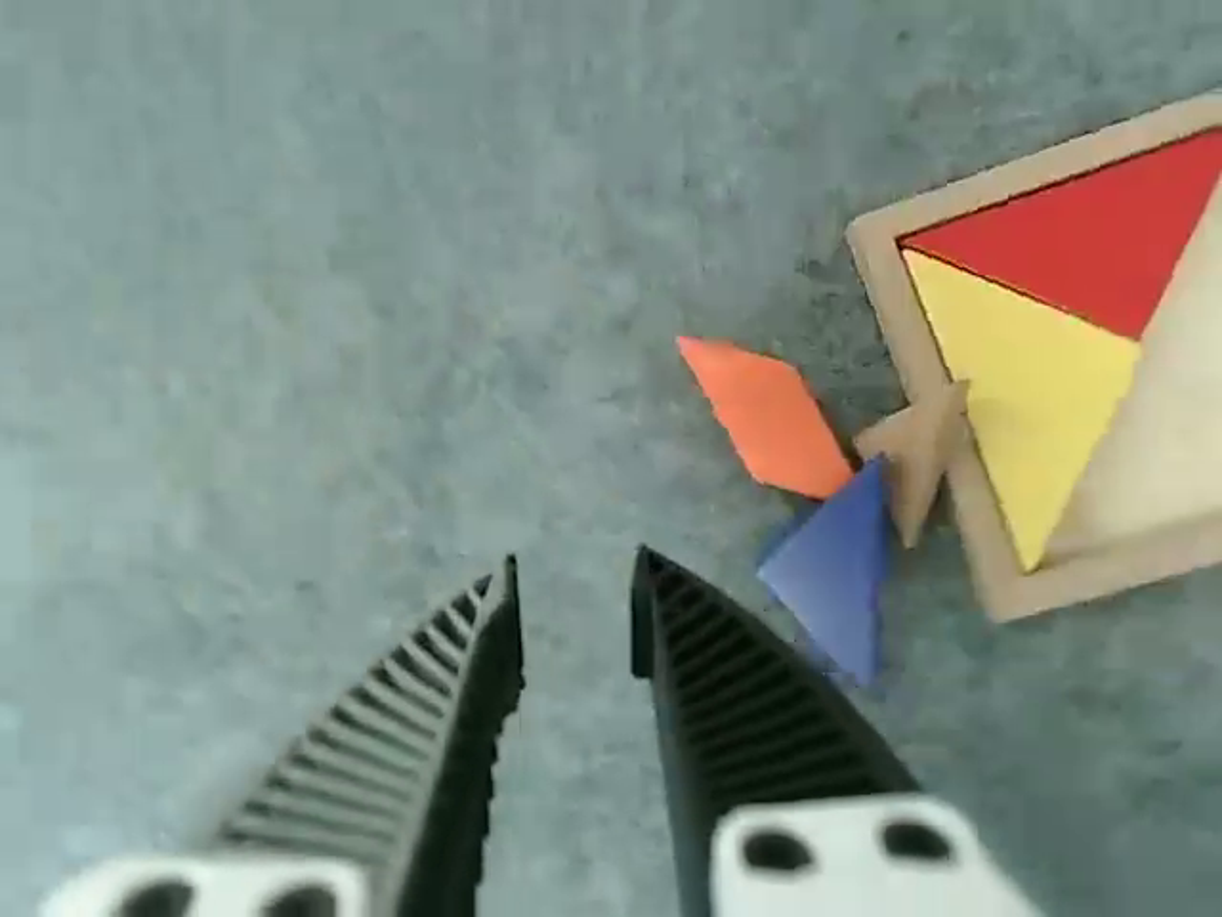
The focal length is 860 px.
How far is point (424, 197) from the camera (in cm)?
28.5
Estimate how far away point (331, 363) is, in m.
0.28
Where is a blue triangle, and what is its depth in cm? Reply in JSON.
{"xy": [835, 564], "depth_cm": 23.1}
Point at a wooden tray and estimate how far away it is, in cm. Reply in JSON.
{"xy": [1032, 174], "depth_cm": 24.5}
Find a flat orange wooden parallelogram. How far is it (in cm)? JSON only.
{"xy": [766, 413], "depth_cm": 24.3}
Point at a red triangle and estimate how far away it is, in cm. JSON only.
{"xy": [1096, 230], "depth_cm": 23.9}
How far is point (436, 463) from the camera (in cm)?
26.6
